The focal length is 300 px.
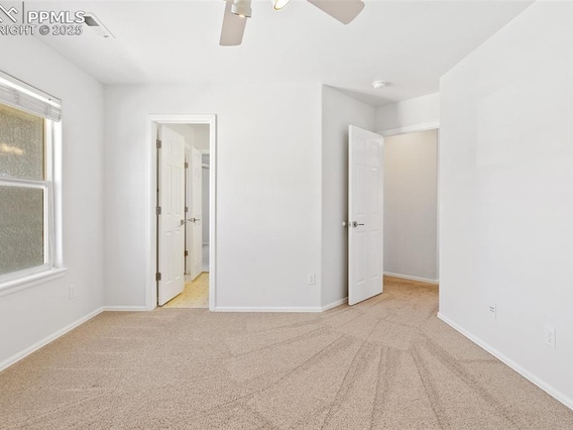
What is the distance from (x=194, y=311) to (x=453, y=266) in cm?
275

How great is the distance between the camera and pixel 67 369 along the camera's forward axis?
2080mm

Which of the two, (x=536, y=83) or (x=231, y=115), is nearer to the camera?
(x=536, y=83)

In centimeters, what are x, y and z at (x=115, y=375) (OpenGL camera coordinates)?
(-116, -109, -201)

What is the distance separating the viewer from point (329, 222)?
3447 mm

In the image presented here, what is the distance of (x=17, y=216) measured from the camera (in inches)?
92.2

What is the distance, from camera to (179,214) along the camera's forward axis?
3.98m

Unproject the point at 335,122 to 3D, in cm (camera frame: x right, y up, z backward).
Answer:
(57, 109, -352)

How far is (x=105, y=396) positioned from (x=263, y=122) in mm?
2754

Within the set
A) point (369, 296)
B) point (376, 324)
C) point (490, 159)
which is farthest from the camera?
point (369, 296)

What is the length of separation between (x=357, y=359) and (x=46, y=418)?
194 centimetres

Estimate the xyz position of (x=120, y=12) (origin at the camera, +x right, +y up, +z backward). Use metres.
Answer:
(-1.18, 1.44, -2.10)

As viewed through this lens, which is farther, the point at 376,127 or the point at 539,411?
the point at 376,127

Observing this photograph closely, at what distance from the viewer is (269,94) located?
131 inches

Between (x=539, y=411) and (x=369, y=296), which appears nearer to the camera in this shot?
(x=539, y=411)

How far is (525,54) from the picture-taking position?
6.95ft

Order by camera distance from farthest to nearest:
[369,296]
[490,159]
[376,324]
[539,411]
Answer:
[369,296] > [376,324] > [490,159] > [539,411]

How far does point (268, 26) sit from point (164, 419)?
8.76 ft

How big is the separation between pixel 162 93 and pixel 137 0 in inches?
54.5

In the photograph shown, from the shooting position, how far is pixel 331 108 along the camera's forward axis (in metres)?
3.47

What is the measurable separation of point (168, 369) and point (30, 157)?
2082 millimetres

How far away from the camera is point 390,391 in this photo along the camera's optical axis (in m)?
1.86

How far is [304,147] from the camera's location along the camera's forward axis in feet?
11.0
